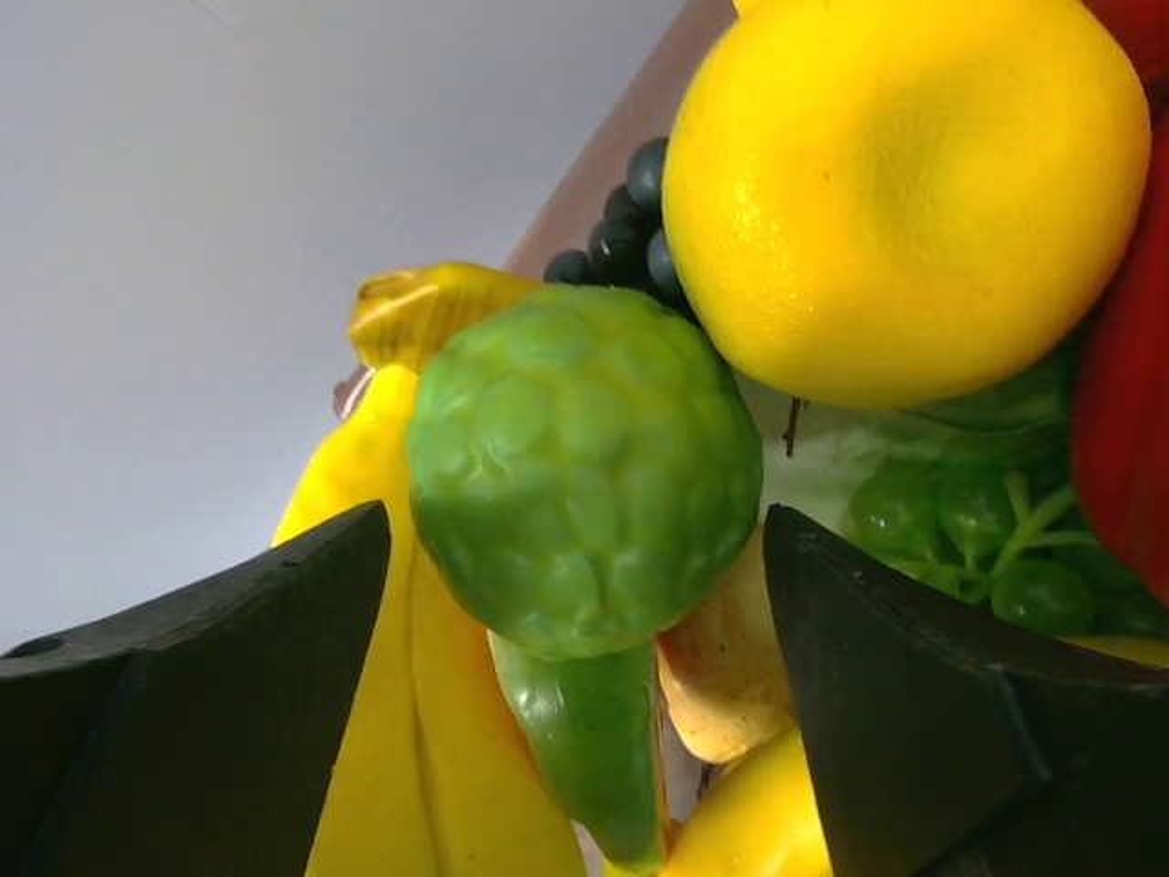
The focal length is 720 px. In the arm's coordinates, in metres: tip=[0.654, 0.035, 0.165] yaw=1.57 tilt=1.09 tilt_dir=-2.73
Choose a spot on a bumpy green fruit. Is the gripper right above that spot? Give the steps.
Bumpy green fruit: pixel (587, 448)
Spot straight below the gripper: (572, 523)
Error right in the image ~ 0.023 m
Error up in the image ~ 0.014 m
Image right, in the arm's axes = (cos(yaw), sin(yaw)) = (cos(1.57), sin(1.57)) = (0.001, 1.000)
Image up, in the arm's axes = (-sin(yaw), cos(yaw)) = (-1.000, 0.001)
Move = error right * image right + error up * image up = 0.023 * (0.001, 1.000) + 0.014 * (-1.000, 0.001) = (-0.014, 0.023) m
Target = tip + move = (0.654, 0.035) + (-0.014, 0.023) = (0.640, 0.058) m
Distance to move = sqrt((-0.014)**2 + 0.023**2) = 0.027 m
Lined up (within 0.02 m)? 0.027 >= 0.02, so no
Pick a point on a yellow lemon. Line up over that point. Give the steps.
Yellow lemon: pixel (903, 187)
Spot straight below the gripper: (572, 523)
Error right in the image ~ 0.070 m
Error up in the image ~ 0.050 m
Image right, in the arm's axes = (cos(yaw), sin(yaw)) = (cos(1.57), sin(1.57)) = (0.001, 1.000)
Image up, in the arm's axes = (-sin(yaw), cos(yaw)) = (-1.000, 0.001)
Move = error right * image right + error up * image up = 0.070 * (0.001, 1.000) + 0.050 * (-1.000, 0.001) = (-0.050, 0.070) m
Target = tip + move = (0.654, 0.035) + (-0.050, 0.070) = (0.604, 0.105) m
Distance to move = sqrt((-0.050)**2 + 0.070**2) = 0.086 m
Already lined up (within 0.02 m)? 0.086 >= 0.02, so no
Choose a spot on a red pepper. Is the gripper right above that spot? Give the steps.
Red pepper: pixel (1126, 333)
Spot straight below the gripper: (572, 523)
Error right in the image ~ 0.094 m
Error up in the image ~ 0.031 m
Image right, in the arm's axes = (cos(yaw), sin(yaw)) = (cos(1.57), sin(1.57)) = (0.001, 1.000)
Image up, in the arm's axes = (-sin(yaw), cos(yaw)) = (-1.000, 0.001)
Move = error right * image right + error up * image up = 0.094 * (0.001, 1.000) + 0.031 * (-1.000, 0.001) = (-0.031, 0.094) m
Target = tip + move = (0.654, 0.035) + (-0.031, 0.094) = (0.623, 0.129) m
Distance to move = sqrt((-0.031)**2 + 0.094**2) = 0.099 m
Lined up (within 0.02 m)? 0.099 >= 0.02, so no
